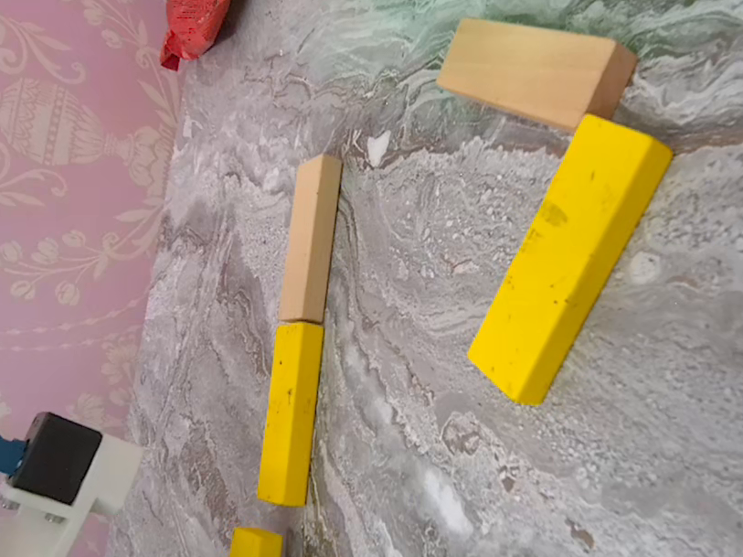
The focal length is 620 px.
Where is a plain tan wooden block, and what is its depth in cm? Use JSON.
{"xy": [313, 240], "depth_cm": 34.4}
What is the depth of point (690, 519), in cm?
17.2
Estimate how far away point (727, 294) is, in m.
0.17
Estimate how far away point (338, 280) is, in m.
0.34
